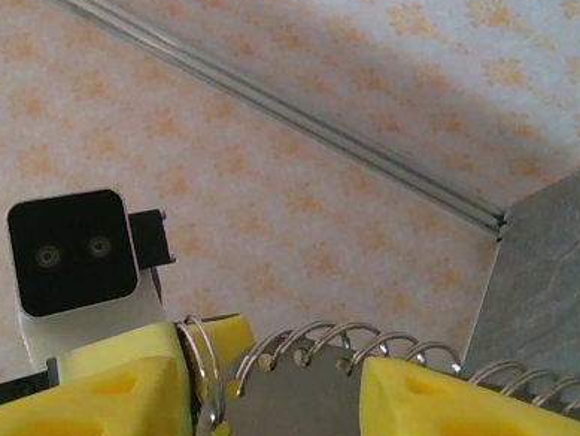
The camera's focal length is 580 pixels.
Do you think the surface at [559, 360] or the surface at [358, 275] is closer to the camera?
(A) the surface at [358, 275] (B) the surface at [559, 360]
Answer:
B
How far off is the surface at [58, 73] from whoever took this picture?
(A) 470 millimeters (B) 863 millimeters
Answer:
B
Which of the two, the surface at [248, 73] or the surface at [386, 70], is further from the camera?
(A) the surface at [248, 73] (B) the surface at [386, 70]
Answer:
A
distance camera the surface at [205, 88]
(A) 908 millimeters (B) 608 millimeters (C) 1355 millimeters (D) 2022 millimeters
Answer:
A
Find the real distance, not the image one, between the surface at [205, 88] and the surface at [386, 70].
(A) 542 millimeters (B) 305 millimeters
Answer:
B
How far is the surface at [118, 184] from where the picture was taken?
(A) 842 millimeters (B) 302 millimeters (C) 181 millimeters (D) 504 millimeters
Answer:
A
What is the direct line distance between the surface at [118, 184] and the surface at [559, 360]?
(A) 409 millimeters (B) 603 millimeters
Answer:
B
